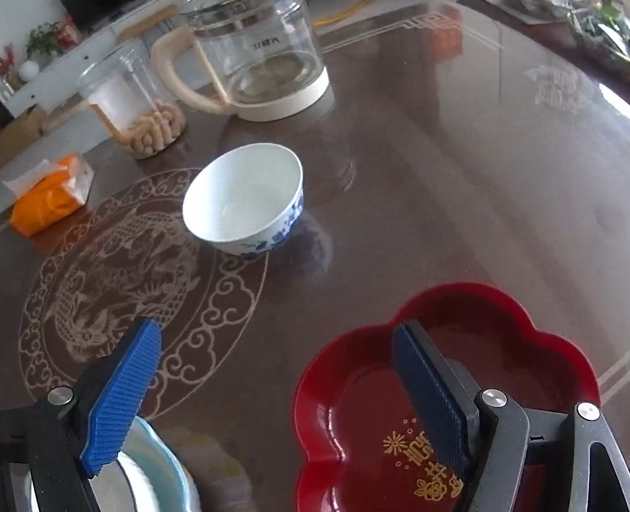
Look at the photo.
<question>Given the surface at (455, 47) and the surface at (187, 319), return the one farther from the camera.
A: the surface at (455, 47) B: the surface at (187, 319)</question>
<answer>A: the surface at (455, 47)</answer>
<question>Given the surface at (387, 203) and the surface at (387, 299), return the one farther from the camera.
A: the surface at (387, 299) B: the surface at (387, 203)</question>
<answer>B: the surface at (387, 203)</answer>
<question>Given the surface at (415, 429) and the surface at (133, 224), return the one farther from the camera.
A: the surface at (133, 224) B: the surface at (415, 429)</question>
<answer>A: the surface at (133, 224)</answer>
<question>Find the distance between the surface at (2, 326) and the camera.
A: 14.8 inches B: 8.9 inches C: 5.4 inches D: 3.2 inches</question>
<answer>A: 14.8 inches</answer>
<question>What's the spatial distance between the surface at (187, 319) and the surface at (387, 203)?
A: 14.6 inches B: 8.3 inches</question>
<answer>B: 8.3 inches</answer>
